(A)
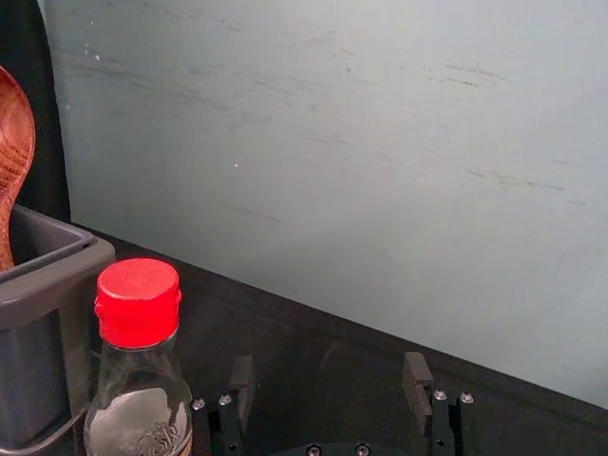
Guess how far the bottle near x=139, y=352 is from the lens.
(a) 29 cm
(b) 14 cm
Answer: b
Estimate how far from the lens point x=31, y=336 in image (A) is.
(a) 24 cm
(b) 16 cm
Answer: b
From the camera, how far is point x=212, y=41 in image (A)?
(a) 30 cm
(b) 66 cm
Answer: b
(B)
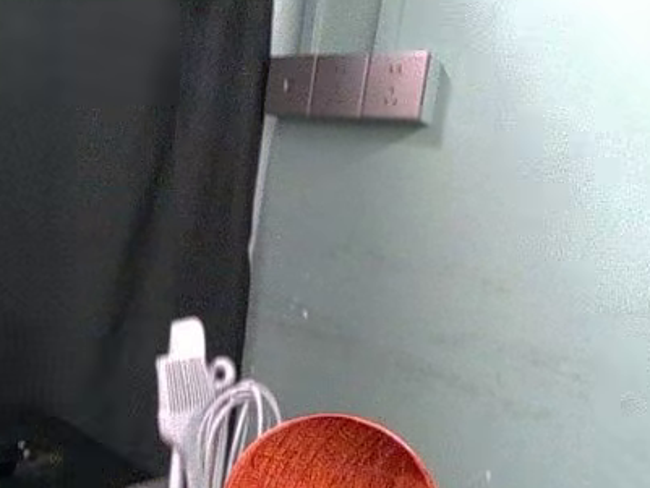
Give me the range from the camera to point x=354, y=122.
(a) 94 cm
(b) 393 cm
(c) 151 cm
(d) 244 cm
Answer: a
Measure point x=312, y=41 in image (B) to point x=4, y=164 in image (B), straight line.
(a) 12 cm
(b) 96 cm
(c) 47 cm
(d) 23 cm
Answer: c
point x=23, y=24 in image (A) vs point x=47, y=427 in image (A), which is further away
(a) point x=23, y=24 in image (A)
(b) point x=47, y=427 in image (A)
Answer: a
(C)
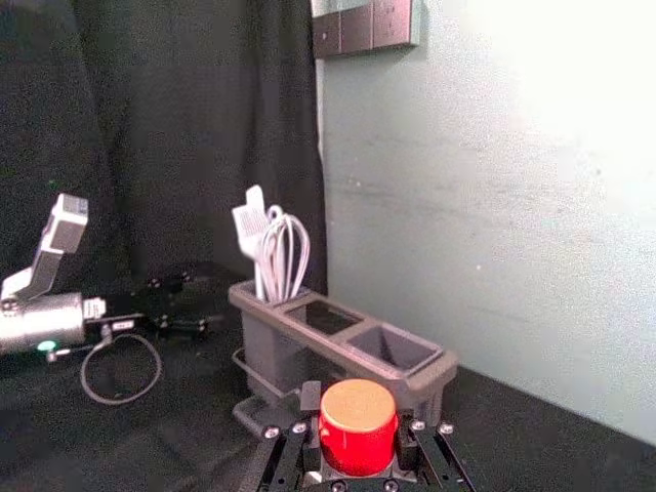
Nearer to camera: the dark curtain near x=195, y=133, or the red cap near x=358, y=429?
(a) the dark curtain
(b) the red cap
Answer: b
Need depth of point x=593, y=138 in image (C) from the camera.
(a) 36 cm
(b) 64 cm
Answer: b
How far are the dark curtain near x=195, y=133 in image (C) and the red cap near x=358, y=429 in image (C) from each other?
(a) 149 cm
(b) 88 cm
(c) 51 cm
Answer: b
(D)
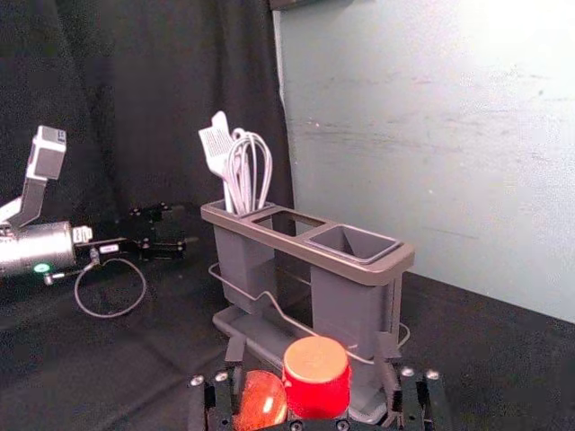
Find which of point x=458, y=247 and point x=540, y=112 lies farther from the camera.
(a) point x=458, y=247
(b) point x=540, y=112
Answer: a
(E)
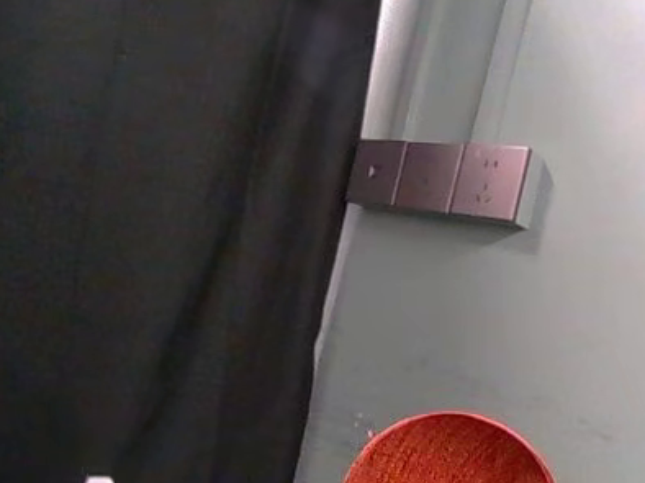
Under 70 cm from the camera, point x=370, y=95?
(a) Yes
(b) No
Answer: b
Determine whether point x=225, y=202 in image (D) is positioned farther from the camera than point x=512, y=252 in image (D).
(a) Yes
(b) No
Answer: b
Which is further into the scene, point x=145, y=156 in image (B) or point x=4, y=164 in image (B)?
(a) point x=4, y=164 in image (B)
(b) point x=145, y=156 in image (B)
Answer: b
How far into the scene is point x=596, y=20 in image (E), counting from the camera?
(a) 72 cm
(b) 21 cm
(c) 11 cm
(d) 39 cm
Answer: a
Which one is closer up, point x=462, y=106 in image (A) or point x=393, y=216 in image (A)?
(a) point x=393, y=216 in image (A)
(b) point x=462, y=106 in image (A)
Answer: b
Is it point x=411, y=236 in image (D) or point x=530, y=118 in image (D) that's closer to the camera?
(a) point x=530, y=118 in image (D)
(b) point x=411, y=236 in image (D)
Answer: a
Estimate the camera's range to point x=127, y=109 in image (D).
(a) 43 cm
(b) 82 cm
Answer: b
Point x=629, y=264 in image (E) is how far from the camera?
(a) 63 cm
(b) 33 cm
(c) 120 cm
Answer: a
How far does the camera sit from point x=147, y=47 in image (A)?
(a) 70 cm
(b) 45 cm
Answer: a
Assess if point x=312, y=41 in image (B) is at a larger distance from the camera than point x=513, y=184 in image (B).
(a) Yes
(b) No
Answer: a
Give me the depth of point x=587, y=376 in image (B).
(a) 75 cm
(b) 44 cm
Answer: a
